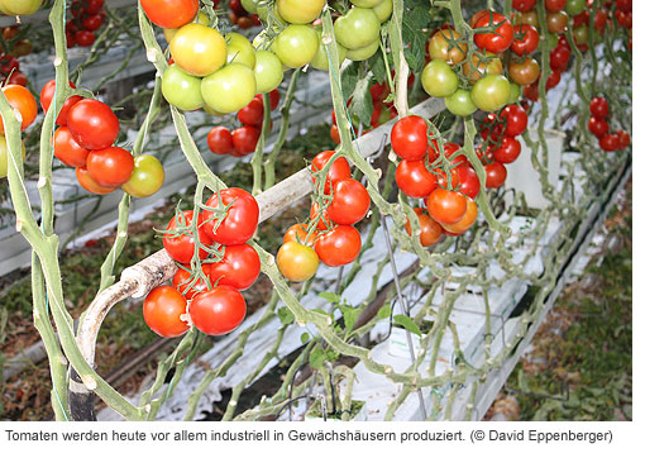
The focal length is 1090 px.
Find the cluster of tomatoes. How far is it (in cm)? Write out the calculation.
Position in the image: (215, 272)
Endpoints: (177, 335), (240, 189)
Size in the image = sqrt((240 - 177)^2 + (335 - 189)^2) = 159 px
Real size: about 17.8 cm
Distance = focal length * real size / size in the image = 1090 * 17.8 / 159 = 122.0 cm
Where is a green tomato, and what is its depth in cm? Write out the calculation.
Position in the image: (229, 87)
Endpoints: (204, 99), (254, 76)
Size in the image = sqrt((254 - 204)^2 + (99 - 76)^2) = 55 px
Real size: about 6.3 cm
Distance = focal length * real size / size in the image = 1090 * 6.3 / 55 = 124.9 cm
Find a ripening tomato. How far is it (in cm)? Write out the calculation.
Position in the image: (218, 310)
Endpoints: (191, 319), (245, 303)
Size in the image = sqrt((245 - 191)^2 + (319 - 303)^2) = 56 px
Real size: about 6.2 cm
Distance = focal length * real size / size in the image = 1090 * 6.2 / 56 = 120.7 cm
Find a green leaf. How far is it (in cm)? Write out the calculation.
Position in the image: (362, 101)
Endpoints: (362, 122), (363, 77)
Size in the image = sqrt((363 - 362)^2 + (122 - 77)^2) = 45 px
Real size: about 7.1 cm
Distance = focal length * real size / size in the image = 1090 * 7.1 / 45 = 172.0 cm
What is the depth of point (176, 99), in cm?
125.1
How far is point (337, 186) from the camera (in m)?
1.437
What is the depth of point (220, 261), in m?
1.223
